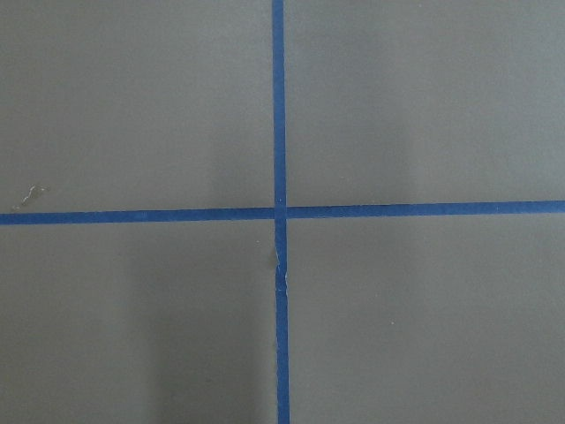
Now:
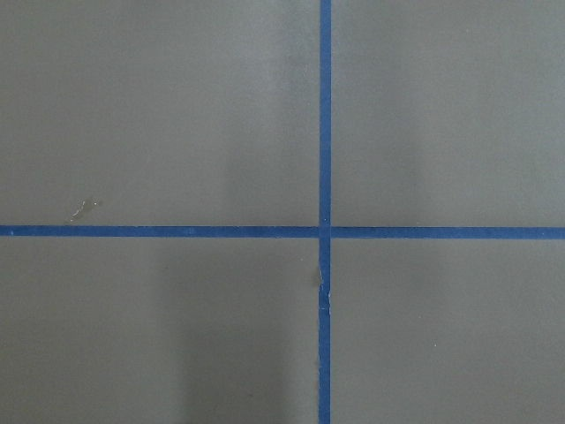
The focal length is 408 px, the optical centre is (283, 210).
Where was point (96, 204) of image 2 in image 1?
[44, 190]
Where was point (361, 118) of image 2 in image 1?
[315, 96]
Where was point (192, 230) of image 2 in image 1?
[144, 215]
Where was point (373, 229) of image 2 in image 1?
[329, 208]
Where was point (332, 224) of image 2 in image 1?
[287, 205]
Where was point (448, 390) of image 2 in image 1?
[405, 367]
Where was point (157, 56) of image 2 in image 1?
[104, 35]
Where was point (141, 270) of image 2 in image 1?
[93, 257]
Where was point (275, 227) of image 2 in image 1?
[230, 209]
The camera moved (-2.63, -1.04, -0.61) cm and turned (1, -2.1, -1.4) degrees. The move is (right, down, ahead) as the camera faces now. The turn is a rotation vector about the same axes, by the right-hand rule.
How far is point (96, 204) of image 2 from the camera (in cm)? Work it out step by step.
In image 1: (44, 190)
Lens distortion: small
With the camera's turn undone = (44, 190) rotated by (-1, 2.1, 1.4) degrees = (64, 192)
Disparity in x = 64 - 96 = -32 px
Pixels from centre = 64 - 283 = -219 px
Depth = (focal length * move right - pixels from centre * move ahead) / disparity = (408 * (-2.63) - (-219) * (-0.61)) / (-32) = (-1073.04 - 133.59) / (-32) = -1206.63 / (-32) = 37.7 cm
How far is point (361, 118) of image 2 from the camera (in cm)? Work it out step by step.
In image 1: (315, 96)
Lens distortion: small
With the camera's turn undone = (315, 96) rotated by (-1, 2.1, 1.4) degrees = (333, 104)
Disparity in x = 333 - 361 = -28 px
Pixels from centre = 333 - 283 = 50 px
Depth = (focal length * move right - pixels from centre * move ahead) / disparity = (408 * (-2.63) - 50 * (-0.61)) / (-28) = (-1073.04 - (-30.5)) / (-28) = -1042.54 / (-28) = 37.2 cm
